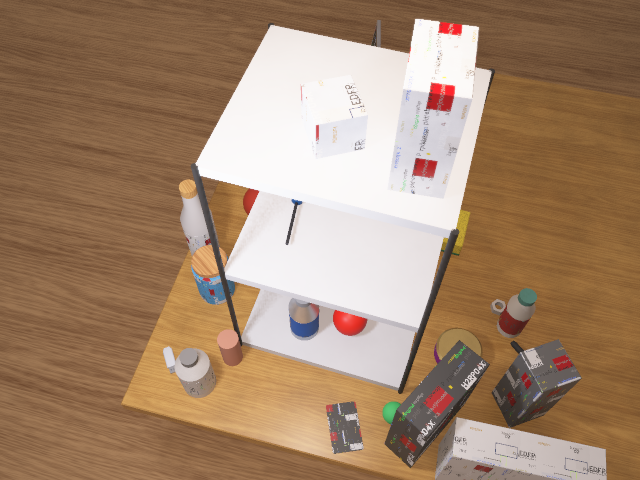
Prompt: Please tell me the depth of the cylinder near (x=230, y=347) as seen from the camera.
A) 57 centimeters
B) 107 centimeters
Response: B

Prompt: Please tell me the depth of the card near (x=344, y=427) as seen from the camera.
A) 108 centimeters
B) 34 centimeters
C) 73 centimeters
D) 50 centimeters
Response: A

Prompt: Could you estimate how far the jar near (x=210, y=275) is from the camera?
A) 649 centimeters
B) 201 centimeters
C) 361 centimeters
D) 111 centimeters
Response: D

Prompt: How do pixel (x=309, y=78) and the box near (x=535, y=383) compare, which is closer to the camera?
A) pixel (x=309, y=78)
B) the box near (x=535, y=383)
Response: A

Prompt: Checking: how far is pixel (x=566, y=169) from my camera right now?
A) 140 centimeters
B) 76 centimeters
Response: A

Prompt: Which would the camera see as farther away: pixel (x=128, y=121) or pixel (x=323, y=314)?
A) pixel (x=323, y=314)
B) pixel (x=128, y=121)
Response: B

